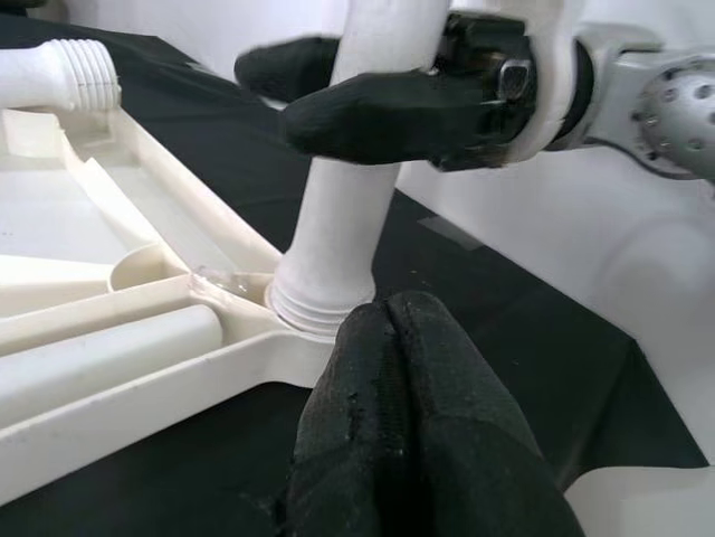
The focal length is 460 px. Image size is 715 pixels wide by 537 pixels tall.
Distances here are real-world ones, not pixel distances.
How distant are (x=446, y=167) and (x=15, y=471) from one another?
18.4 centimetres

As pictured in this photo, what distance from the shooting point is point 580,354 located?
0.34 metres

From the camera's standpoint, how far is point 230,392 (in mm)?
203

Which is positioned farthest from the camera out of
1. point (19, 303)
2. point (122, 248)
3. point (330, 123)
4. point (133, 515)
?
point (122, 248)

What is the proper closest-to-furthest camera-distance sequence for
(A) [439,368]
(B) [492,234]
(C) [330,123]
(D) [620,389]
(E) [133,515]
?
(A) [439,368] < (C) [330,123] < (E) [133,515] < (D) [620,389] < (B) [492,234]

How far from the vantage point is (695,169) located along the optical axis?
0.20 metres

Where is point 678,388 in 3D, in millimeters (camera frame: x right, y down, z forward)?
(257, 101, 368)

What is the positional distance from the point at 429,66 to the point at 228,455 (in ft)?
0.57

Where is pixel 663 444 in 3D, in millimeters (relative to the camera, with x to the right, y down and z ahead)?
(202, 121, 304)

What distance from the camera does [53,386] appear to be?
0.512ft

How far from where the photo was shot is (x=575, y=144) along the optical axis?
0.710 feet

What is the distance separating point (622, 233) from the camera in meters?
0.37

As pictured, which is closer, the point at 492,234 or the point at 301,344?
the point at 301,344

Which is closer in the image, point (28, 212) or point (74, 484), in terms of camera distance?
point (74, 484)

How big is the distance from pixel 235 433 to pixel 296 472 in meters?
0.15

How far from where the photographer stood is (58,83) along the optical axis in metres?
0.31

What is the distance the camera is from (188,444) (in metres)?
0.19

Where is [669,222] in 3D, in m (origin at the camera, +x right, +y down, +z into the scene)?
(0.236, -0.034, 0.348)

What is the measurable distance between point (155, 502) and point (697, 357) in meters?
0.39

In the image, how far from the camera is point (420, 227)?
1.420 ft

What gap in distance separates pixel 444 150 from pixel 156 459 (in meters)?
0.16

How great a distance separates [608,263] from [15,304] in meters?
0.41

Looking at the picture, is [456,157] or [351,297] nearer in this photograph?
[456,157]
